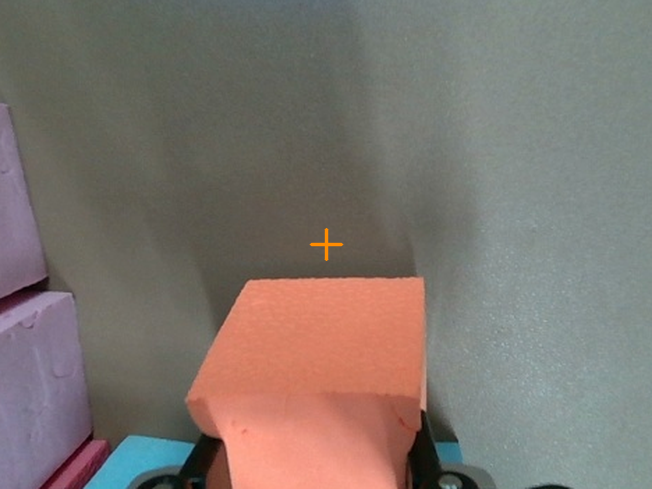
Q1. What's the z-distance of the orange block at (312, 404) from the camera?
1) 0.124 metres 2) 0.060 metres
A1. 1) 0.124 metres

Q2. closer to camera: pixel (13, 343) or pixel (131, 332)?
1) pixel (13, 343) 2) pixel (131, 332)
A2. 1) pixel (13, 343)

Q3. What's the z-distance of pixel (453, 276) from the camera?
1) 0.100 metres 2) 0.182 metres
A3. 2) 0.182 metres

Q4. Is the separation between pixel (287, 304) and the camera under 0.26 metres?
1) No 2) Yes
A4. 2) Yes

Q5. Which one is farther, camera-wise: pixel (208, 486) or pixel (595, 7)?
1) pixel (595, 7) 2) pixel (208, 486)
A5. 1) pixel (595, 7)

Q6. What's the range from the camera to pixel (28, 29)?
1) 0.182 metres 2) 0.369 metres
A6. 1) 0.182 metres

